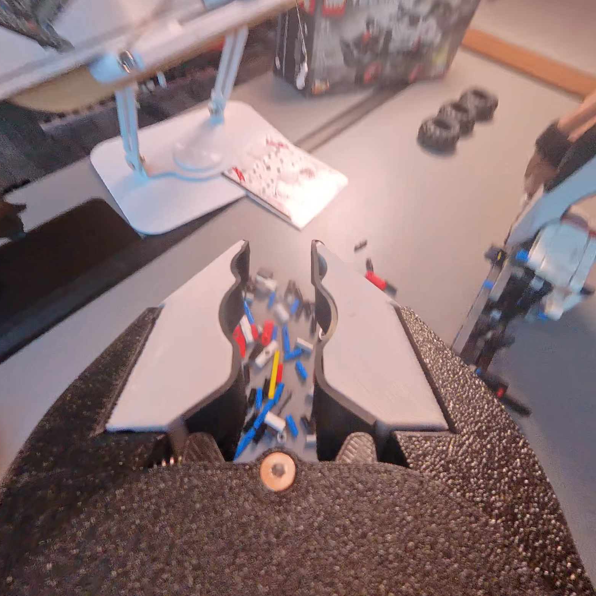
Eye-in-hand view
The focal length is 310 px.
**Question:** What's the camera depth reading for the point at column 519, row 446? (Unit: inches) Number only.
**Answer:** 2.5

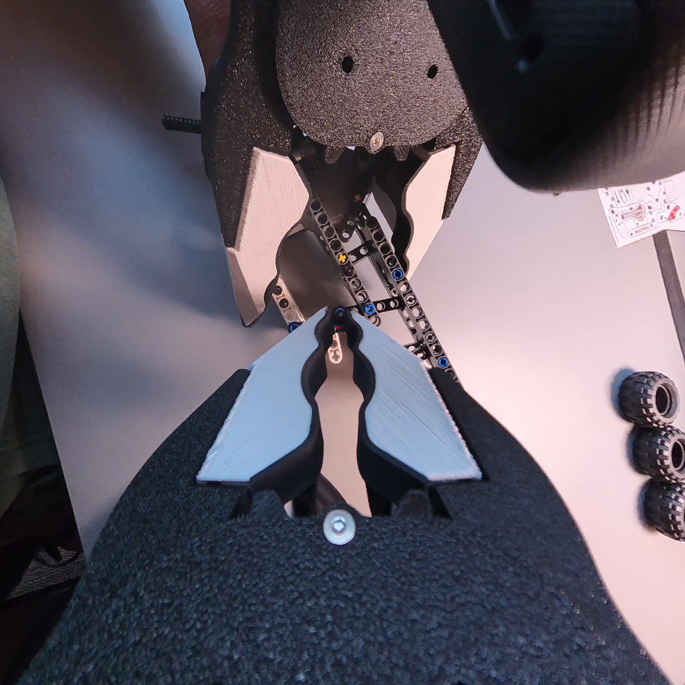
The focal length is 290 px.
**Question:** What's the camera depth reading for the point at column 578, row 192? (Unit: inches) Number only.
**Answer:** 12.0

